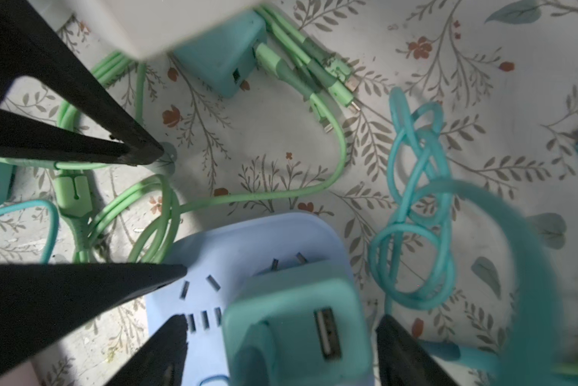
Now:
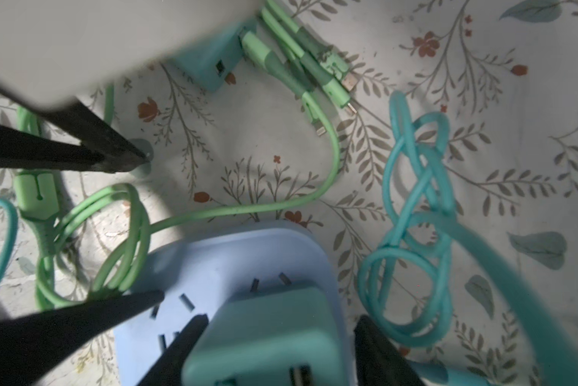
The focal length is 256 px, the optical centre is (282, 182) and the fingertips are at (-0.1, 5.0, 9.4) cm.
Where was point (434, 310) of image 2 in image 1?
[439, 273]
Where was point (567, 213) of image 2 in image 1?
[563, 195]
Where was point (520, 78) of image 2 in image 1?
[508, 74]
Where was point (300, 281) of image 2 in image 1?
[316, 258]
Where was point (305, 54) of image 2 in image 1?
[311, 61]
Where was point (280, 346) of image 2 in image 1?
[305, 292]
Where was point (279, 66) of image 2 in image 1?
[289, 72]
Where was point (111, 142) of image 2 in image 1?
[136, 134]
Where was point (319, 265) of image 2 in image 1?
[333, 245]
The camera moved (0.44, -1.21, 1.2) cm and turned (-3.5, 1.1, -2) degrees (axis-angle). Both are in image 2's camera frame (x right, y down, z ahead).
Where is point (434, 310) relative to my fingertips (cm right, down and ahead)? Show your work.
Same point in image 1: (439, 273)
Lens distortion: small
Corrected for the turn = (439, 273) rotated by (3.5, -1.1, 2) degrees = (426, 260)
Shift in y = 260 − 310 = -50 px
Pixels from centre = 260 − 182 = 78 px
Depth = (focal length × move down − pixels from centre × move ahead) / shift = (256 × (-1.21) − 78 × 1.2) / (-50) = (-309.76 − 93.6) / (-50) = -403.36 / (-50) = 8.1 cm
Right of the camera ≈ 4.8 cm
Down from the camera ≈ 3.8 cm
Offset = (right, down, depth) − fingertips = (4.8, 3.8, 8.1) − (-0.1, 5.0, 9.4) = (4.9, -1.2, -1.3) cm
Is that point where the fingertips would close? maybe
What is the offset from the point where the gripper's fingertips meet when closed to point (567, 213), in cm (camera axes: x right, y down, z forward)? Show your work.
Same point in image 1: (563, 195)
Lens distortion: small
Corrected for the turn = (563, 195) rotated by (3.5, -1.1, 2) degrees = (551, 189)
Shift in y = 189 − 213 = -24 px
Pixels from centre = 189 − 182 = 7 px
Depth = (focal length × move down − pixels from centre × move ahead) / shift = (256 × (-1.21) − 7 × 1.2) / (-24) = (-309.76 − 8.4) / (-24) = -318.16 / (-24) = 13.3 cm
Right of the camera = (x − centre x) × depth / focal length = (567 − 282) × 13.3 / 256 = 14.8 cm
Down from the camera = (y − centre y) × depth / focal length = (213 − 182) × 13.3 / 256 = 1.6 cm
Offset = (right, down, depth) − fingertips = (14.8, 1.6, 13.3) − (-0.1, 5.0, 9.4) = (14.9, -3.4, 3.9) cm
Is that point where the fingertips would close? no
